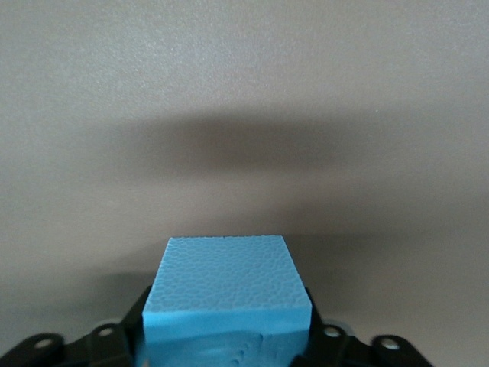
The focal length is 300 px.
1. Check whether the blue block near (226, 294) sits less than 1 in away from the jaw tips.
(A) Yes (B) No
(B)
